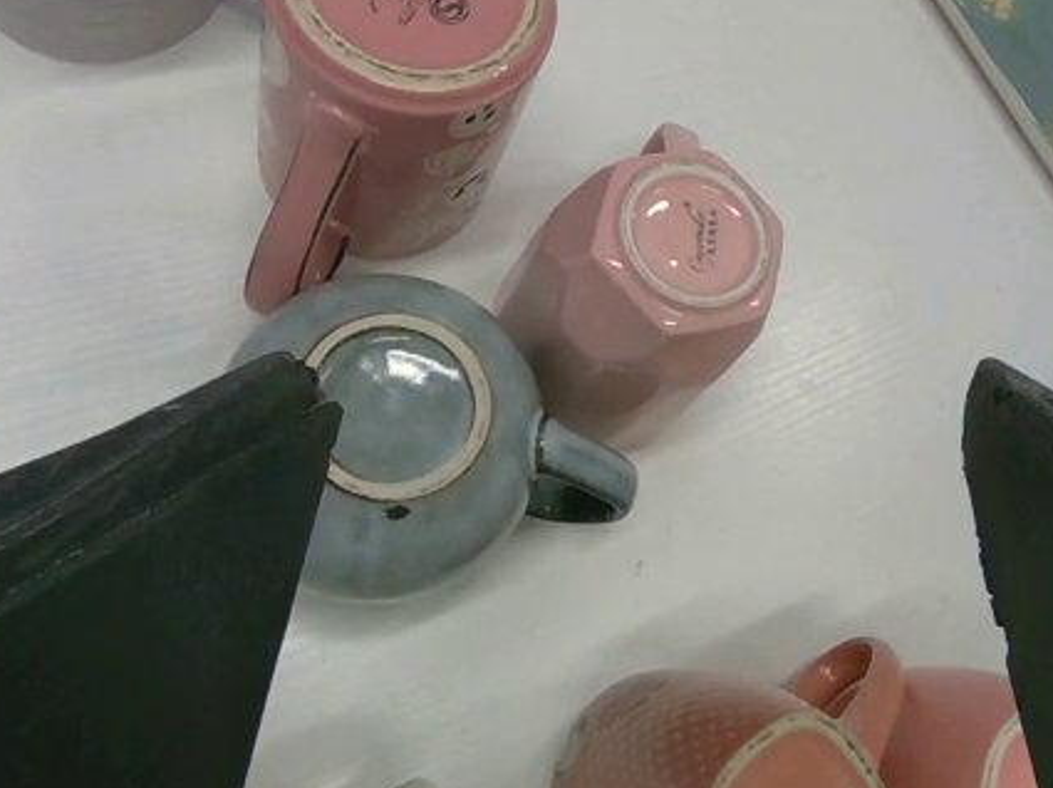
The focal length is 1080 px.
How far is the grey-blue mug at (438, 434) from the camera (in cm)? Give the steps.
Physical span ≈ 8.4 cm
Opposite edges: (385, 276), (479, 556)
Apparent span = √((479 - 385)² + (556 - 276)²) = 295 px
Depth = focal length × physical span / apparent span = 1080 × 8.4 / 295 = 30.8 cm
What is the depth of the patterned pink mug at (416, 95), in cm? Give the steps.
Physical span ≈ 7.7 cm
Opposite edges: (264, 87), (521, 101)
Apparent span = √((521 - 264)² + (101 - 87)²) = 257 px
Depth = focal length × physical span / apparent span = 1080 × 7.7 / 257 = 32.4 cm
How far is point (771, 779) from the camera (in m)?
0.275
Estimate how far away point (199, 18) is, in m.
0.399
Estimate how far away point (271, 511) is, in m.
0.129
